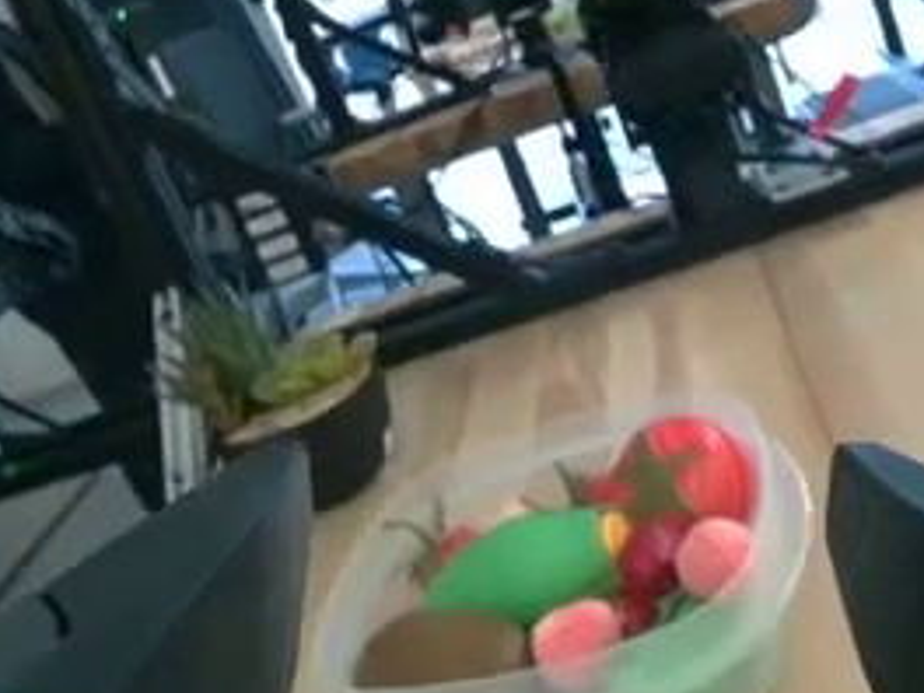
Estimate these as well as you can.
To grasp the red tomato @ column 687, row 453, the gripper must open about 1.9 in.
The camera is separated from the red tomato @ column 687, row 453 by 16.2 in.
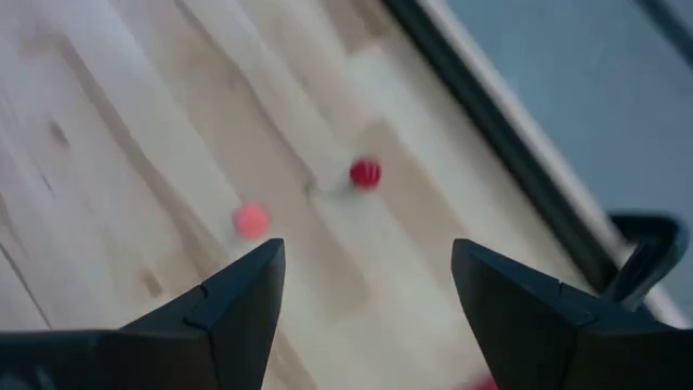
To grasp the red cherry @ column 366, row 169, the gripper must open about 0.9 in.
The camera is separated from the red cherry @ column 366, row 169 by 10.5 in.
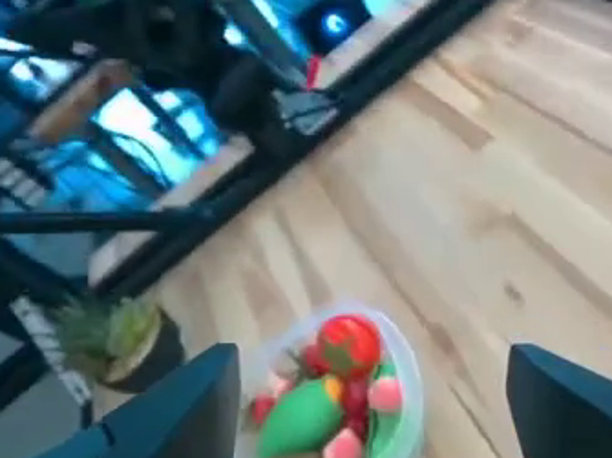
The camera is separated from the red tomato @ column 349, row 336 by 18.2 in.
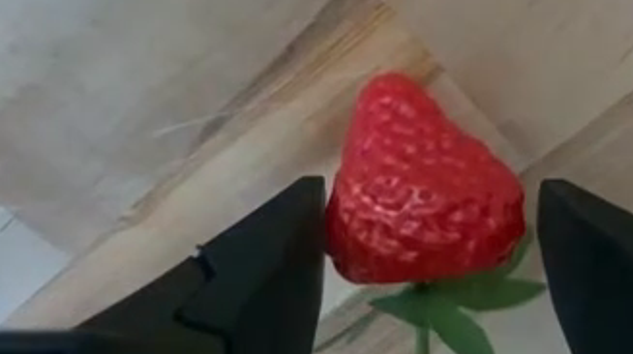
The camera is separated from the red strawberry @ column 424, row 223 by 4.0 in.
